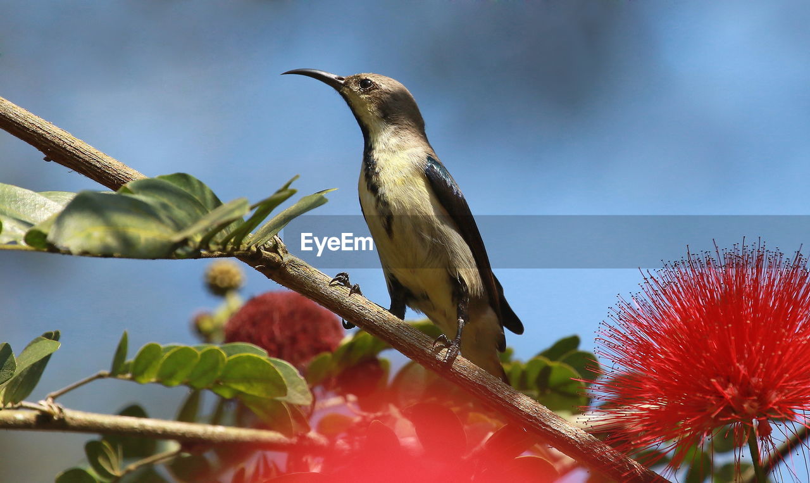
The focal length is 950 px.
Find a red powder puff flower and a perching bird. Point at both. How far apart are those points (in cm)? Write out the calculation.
Red powder puff flower: pixel (285, 326), depth ~ 21.9 cm
Perching bird: pixel (423, 225), depth ~ 23.7 cm
Gap in the image plane ~ 4.0 cm
Depth gap = 23.7 - 21.9 = 1.8 cm
Total distance = sqrt(gap in the image plane**2 + depth gap**2) = sqrt(4.0**2 + 1.8**2) = 4.4 cm
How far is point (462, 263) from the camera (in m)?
0.24
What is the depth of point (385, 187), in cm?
23.8
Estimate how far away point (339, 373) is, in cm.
20.7
